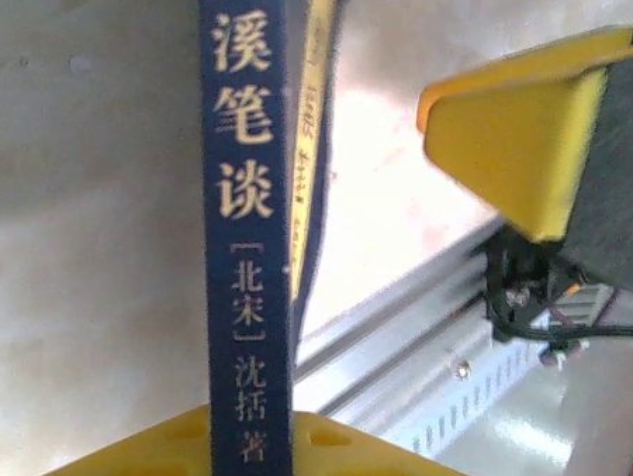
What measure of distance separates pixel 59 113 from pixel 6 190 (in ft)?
0.08

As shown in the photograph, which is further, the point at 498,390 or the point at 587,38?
the point at 498,390

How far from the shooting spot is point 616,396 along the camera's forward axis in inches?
20.75

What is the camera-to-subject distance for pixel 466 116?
126mm

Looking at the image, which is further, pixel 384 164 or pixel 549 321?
pixel 549 321

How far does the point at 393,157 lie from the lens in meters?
0.23

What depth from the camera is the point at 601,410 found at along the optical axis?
510 mm

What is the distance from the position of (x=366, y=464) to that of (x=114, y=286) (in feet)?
0.35

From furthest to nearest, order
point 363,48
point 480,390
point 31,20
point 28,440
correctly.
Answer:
point 480,390 > point 363,48 > point 28,440 > point 31,20

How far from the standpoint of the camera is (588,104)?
10.6cm

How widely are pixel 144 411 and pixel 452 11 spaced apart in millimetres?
192

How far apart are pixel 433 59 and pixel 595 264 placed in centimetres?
13.7

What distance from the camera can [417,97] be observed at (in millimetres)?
227

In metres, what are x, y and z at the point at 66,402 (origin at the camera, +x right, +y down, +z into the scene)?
(-0.074, 0.049, 0.157)

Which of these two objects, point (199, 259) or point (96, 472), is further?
point (199, 259)

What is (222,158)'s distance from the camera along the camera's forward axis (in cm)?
5.2

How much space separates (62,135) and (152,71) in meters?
0.03

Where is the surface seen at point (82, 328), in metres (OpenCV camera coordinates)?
(-0.068, 0.026, 0.154)

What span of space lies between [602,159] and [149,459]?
3.74 inches

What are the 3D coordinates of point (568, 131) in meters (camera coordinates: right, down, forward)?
(0.047, -0.020, 0.108)

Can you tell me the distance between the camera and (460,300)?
0.30 metres

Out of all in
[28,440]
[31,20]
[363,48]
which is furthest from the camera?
[363,48]

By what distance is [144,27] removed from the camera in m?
0.14
